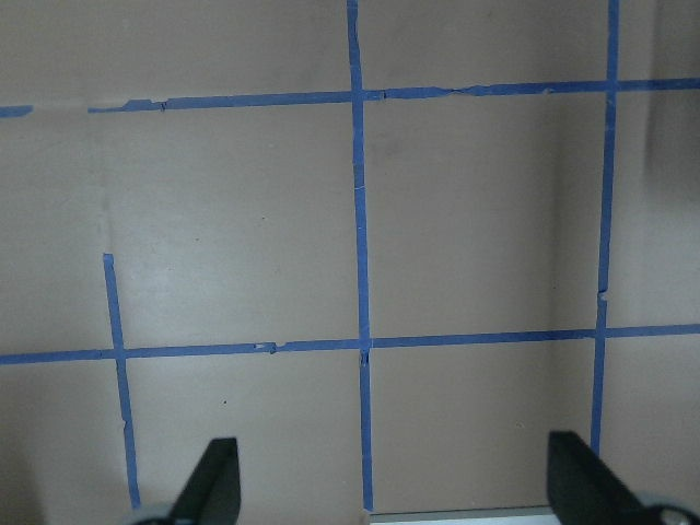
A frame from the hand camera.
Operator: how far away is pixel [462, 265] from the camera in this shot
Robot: 19.6 inches
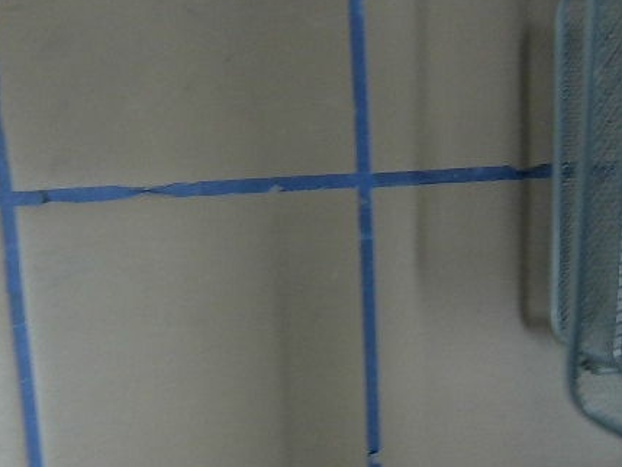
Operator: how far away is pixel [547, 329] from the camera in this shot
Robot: 19.4 inches
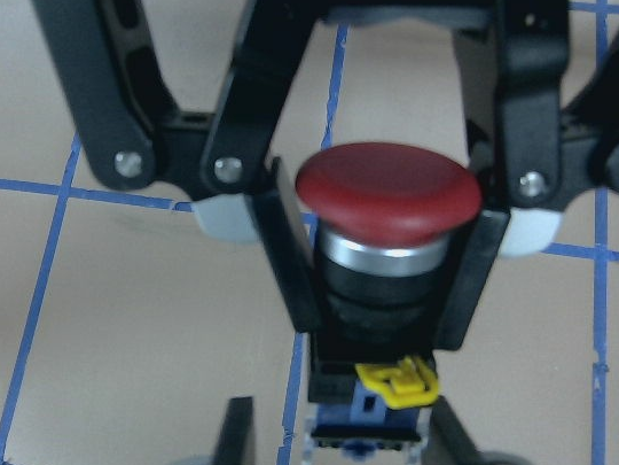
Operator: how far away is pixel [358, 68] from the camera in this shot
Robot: 19.9 inches
